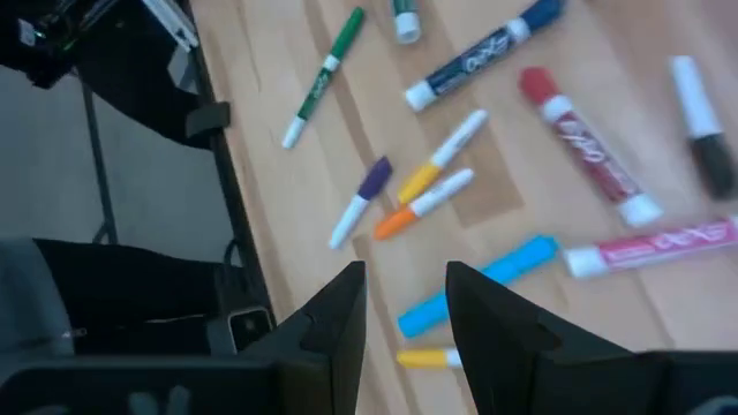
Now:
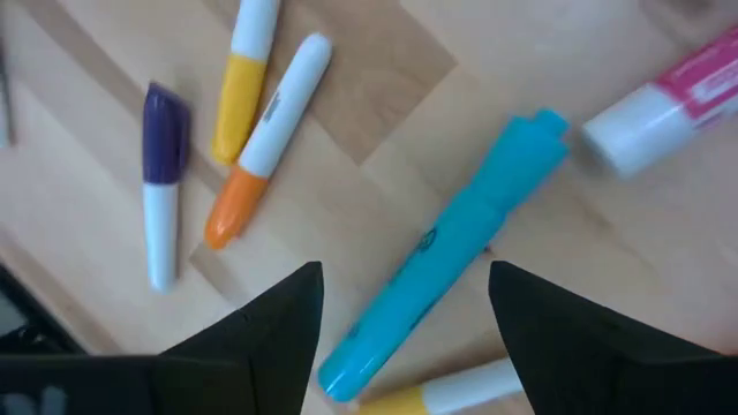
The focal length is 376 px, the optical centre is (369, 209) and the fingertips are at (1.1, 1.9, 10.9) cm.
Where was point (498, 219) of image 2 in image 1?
[517, 275]
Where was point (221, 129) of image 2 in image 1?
[408, 189]
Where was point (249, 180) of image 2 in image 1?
[410, 215]
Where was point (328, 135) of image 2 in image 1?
[454, 210]
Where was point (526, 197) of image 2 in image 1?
[530, 269]
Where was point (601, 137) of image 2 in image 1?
[570, 258]
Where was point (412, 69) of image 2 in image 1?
[503, 198]
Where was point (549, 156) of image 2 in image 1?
[546, 255]
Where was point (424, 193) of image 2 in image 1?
[486, 253]
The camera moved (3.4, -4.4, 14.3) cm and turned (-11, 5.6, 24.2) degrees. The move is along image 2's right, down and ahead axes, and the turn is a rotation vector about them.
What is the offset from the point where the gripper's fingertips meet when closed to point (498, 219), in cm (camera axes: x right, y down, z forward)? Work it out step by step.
Match in image 1: (517, 275)
Lens distortion: small
Corrected for the turn = (517, 275) rotated by (11, -5.6, -24.2) degrees = (476, 147)
Disparity in y = 147 - 219 = -72 px
Pixels from centre = 147 - 209 = -62 px
Depth = (focal length × move down - pixels from centre × move ahead) / disparity = (376 × (-4.4) - (-62) × 14.3) / (-72) = (-1654.4 - (-886.6)) / (-72) = -767.8 / (-72) = 10.7 cm
Right of the camera = (x - centre x) × depth / focal length = (498 - 369) × 10.7 / 376 = 3.7 cm
Down from the camera = (y - centre y) × depth / focal length = (219 - 209) × 10.7 / 376 = 0.3 cm
From the fingertips = (right, down, depth) - fingertips = (3.7, 0.3, 10.7) - (1.1, 1.9, 10.9) = (2.6, -1.6, -0.2) cm
Between the fingers? maybe
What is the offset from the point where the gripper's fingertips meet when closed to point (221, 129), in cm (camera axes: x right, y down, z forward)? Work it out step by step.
Match in image 1: (408, 189)
Lens distortion: small
Corrected for the turn = (408, 189) rotated by (11, -5.6, -24.2) degrees = (345, 110)
Disparity in x = 345 - 221 = 124 px
Pixels from centre = 345 - 369 = -24 px
Depth = (focal length × move right - pixels from centre × move ahead) / disparity = (376 × 3.4 - (-24) × 14.3) / 124 = (1278.4 - (-343.2)) / 124 = 1621.6 / 124 = 13.1 cm
Right of the camera = (x - centre x) × depth / focal length = (221 - 369) × 13.1 / 376 = -5.2 cm
Down from the camera = (y - centre y) × depth / focal length = (129 - 209) × 13.1 / 376 = -2.8 cm
From the fingertips = (right, down, depth) - fingertips = (-5.2, -2.8, 13.1) - (1.1, 1.9, 10.9) = (-6.3, -4.7, 2.2) cm
Between the fingers? no
